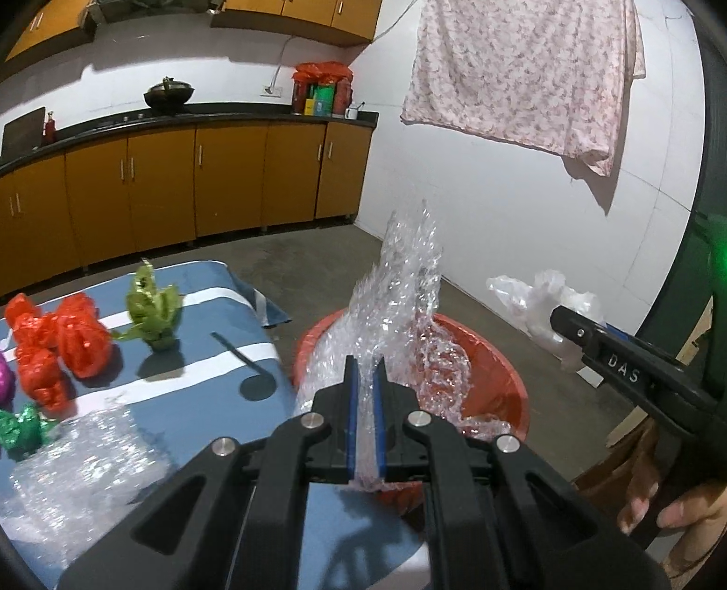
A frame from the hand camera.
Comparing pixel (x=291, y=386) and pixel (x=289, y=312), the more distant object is pixel (x=289, y=312).
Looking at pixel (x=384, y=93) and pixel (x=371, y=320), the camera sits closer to pixel (x=371, y=320).
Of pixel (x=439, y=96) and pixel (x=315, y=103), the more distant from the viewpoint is pixel (x=315, y=103).
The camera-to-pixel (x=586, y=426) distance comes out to 80.1 cm.
